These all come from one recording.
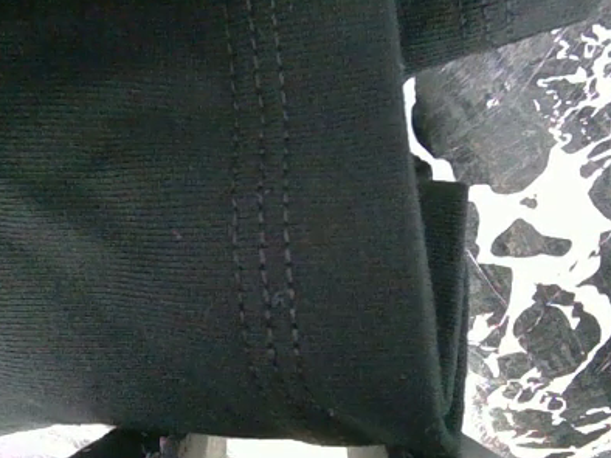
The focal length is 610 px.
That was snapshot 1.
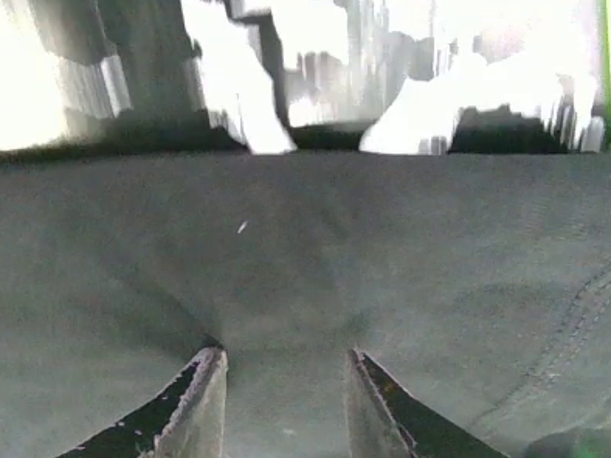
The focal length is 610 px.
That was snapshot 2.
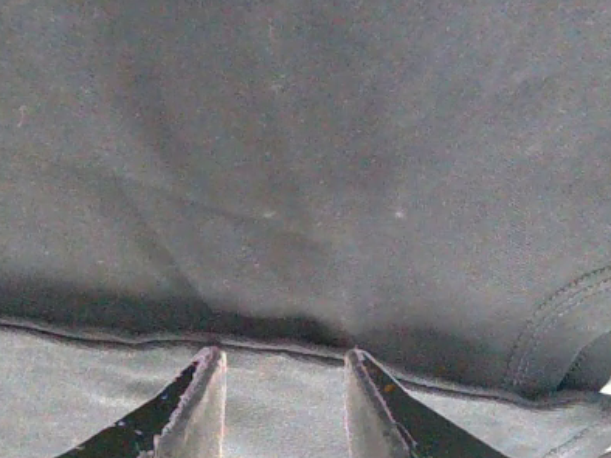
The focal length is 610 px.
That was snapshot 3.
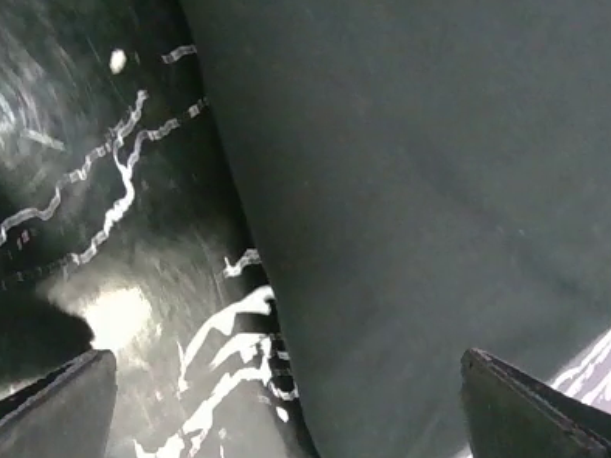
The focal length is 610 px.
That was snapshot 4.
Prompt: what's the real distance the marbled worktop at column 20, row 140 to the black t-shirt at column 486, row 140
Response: About 153 mm.

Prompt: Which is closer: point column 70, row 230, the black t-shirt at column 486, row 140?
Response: Point column 70, row 230.

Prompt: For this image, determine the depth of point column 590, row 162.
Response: About 262 mm.

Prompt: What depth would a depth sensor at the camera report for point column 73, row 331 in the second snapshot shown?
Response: About 140 mm.

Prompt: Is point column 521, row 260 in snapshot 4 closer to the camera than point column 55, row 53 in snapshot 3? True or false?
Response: False.

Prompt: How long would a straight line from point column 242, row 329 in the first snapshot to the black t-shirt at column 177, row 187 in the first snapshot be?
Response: About 20 mm.

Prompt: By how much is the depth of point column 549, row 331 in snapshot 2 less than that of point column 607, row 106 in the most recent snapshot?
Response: 85 mm.

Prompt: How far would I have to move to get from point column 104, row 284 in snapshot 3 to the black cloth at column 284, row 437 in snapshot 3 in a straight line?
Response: About 79 mm.

